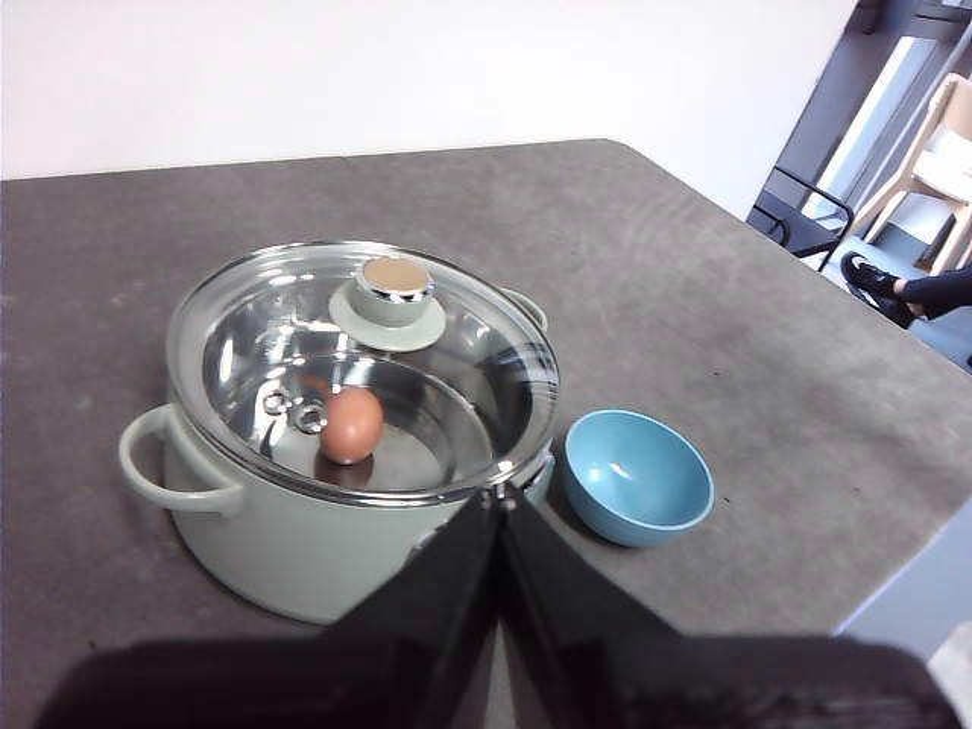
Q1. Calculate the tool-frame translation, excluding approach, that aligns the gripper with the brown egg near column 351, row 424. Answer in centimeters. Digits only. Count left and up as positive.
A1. (+9.9, -13.1)

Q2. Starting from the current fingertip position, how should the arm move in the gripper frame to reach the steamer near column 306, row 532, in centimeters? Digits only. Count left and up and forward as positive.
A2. (+9.9, -13.4, +18.9)

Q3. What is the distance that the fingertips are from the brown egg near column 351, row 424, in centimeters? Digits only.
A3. 35.3

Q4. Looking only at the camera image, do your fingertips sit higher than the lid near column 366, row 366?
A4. no

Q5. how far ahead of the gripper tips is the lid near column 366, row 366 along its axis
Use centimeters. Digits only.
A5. 38.2

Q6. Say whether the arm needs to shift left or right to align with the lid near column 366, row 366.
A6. left

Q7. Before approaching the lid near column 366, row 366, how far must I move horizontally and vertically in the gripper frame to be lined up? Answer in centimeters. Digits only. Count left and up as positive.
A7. (+10.0, -11.5)

